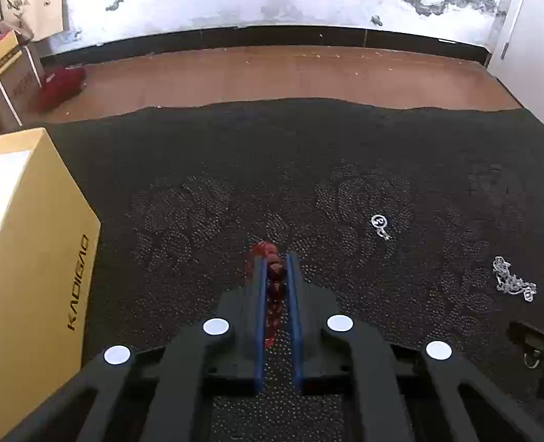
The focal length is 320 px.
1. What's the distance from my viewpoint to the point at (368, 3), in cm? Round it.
116 centimeters
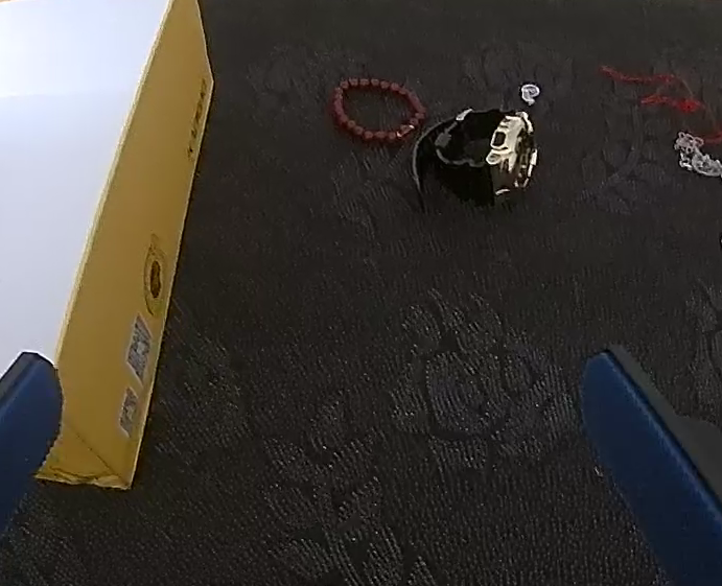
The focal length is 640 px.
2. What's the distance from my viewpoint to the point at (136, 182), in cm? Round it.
28 centimeters
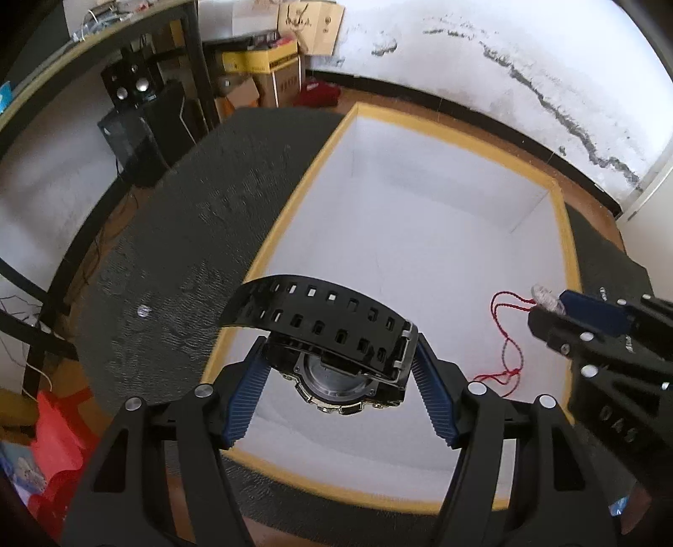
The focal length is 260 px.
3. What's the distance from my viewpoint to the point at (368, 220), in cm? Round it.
28 centimeters
